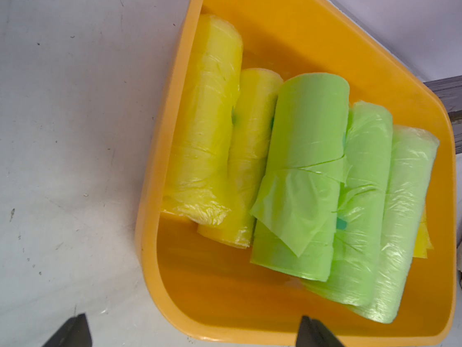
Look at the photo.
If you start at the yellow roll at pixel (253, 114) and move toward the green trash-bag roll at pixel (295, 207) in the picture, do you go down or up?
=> Down
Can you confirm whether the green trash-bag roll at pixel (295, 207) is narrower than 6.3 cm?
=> Yes
